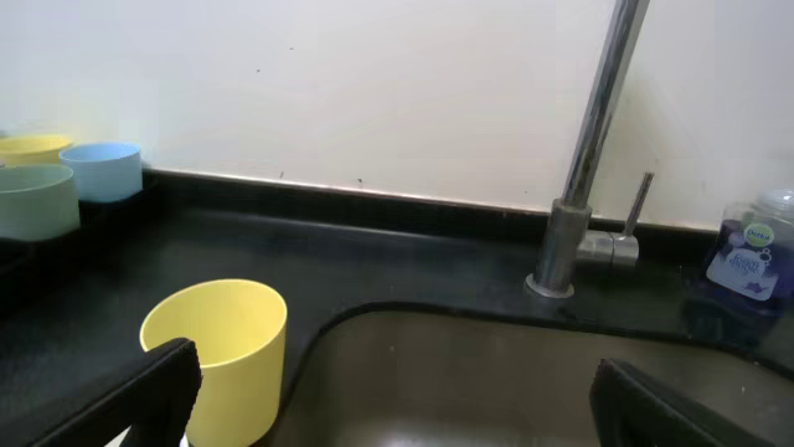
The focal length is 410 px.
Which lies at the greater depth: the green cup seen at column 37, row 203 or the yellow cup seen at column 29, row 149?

yellow cup

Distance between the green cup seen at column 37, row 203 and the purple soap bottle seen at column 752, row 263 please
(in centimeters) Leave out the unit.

69.9

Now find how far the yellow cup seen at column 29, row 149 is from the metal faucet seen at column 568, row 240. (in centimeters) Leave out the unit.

61.4

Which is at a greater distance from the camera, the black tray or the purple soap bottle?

purple soap bottle

